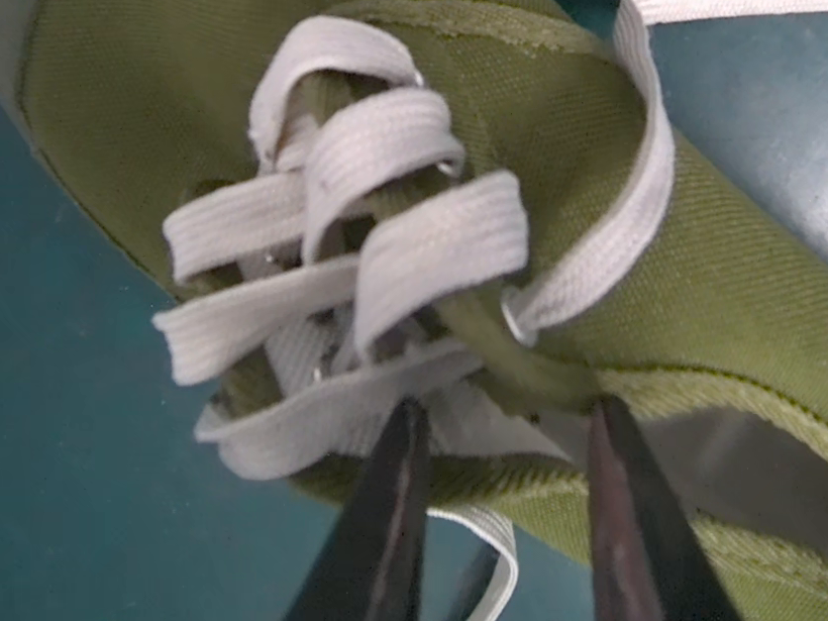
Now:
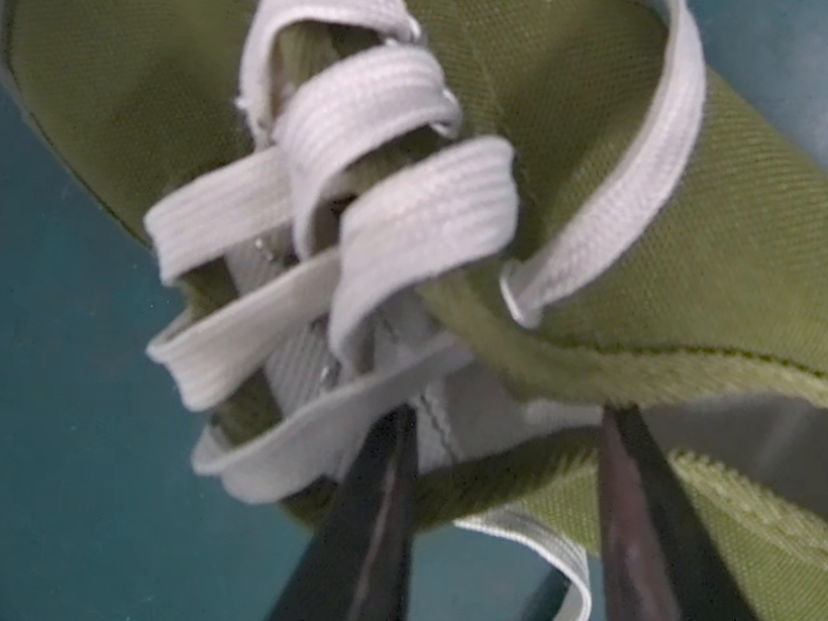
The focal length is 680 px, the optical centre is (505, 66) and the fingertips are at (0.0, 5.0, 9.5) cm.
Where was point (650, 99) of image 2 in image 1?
[635, 154]
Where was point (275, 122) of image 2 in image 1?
[281, 153]
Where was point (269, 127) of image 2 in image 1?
[274, 157]
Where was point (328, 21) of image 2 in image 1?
[347, 70]
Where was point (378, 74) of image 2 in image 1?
[402, 111]
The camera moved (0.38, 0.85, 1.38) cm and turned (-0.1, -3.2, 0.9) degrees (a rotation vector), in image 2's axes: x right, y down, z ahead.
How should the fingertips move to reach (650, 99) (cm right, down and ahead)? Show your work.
In image 1: (635, 154)
Lens distortion: small, but non-square pixels can throw off triangulation
Estimated depth ≈ 11.4 cm
Right of the camera = (x − centre x) × depth / focal length = (650 − 505) × 11.4 / 680 = 2.4 cm
Down from the camera = (y − centre y) × depth / focal length = (99 − 66) × 11.4 / 680 = 0.6 cm
From the fingertips = (right, down, depth) − fingertips = (2.4, 0.6, 11.4) − (0.0, 5.0, 9.5) = (2.4, -4.4, 1.9) cm
Would closing now pinch that exact spot? no
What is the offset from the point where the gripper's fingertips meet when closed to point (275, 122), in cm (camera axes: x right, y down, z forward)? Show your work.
In image 1: (281, 153)
Lens distortion: small
Corrected for the turn = (281, 153) rotated by (0.1, 3.2, -0.9) degrees = (324, 154)
Shift in x = 324 − 275 = 49 px
Pixels from centre = 324 − 505 = -181 px
Depth = (focal length × move right − pixels from centre × move ahead) / shift = (680 × 0.38 − (-181) × 1.38) / 49 = (258.4 − (-249.78)) / 49 = 508.18 / 49 = 10.4 cm
Right of the camera = (x − centre x) × depth / focal length = (275 − 505) × 10.4 / 680 = -3.5 cm
Down from the camera = (y − centre y) × depth / focal length = (122 − 66) × 10.4 / 680 = 0.9 cm
From the fingertips = (right, down, depth) − fingertips = (-3.5, 0.9, 10.4) − (0.0, 5.0, 9.5) = (-3.5, -4.1, 0.9) cm
Would closing now pinch that exact spot? no
